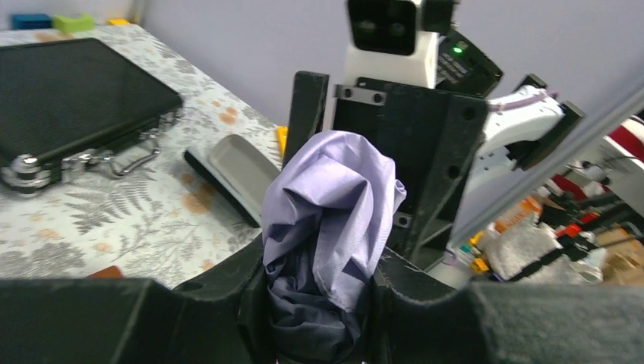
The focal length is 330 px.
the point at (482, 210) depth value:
82.7 centimeters
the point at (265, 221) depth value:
9.4 centimeters
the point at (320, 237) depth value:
8.9 centimeters
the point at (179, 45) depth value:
84.9 centimeters
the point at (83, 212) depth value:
42.4 centimeters
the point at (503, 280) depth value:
82.3 centimeters
